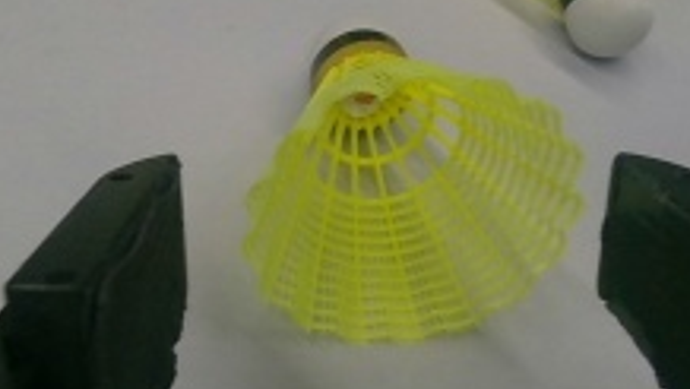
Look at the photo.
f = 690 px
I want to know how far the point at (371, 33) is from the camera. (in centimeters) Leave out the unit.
16.8
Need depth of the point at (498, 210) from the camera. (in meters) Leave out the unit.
0.152
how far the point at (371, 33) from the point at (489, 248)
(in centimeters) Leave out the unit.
5.9
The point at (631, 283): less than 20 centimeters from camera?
yes
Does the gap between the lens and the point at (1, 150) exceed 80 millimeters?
yes
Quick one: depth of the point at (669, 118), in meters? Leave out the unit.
0.216
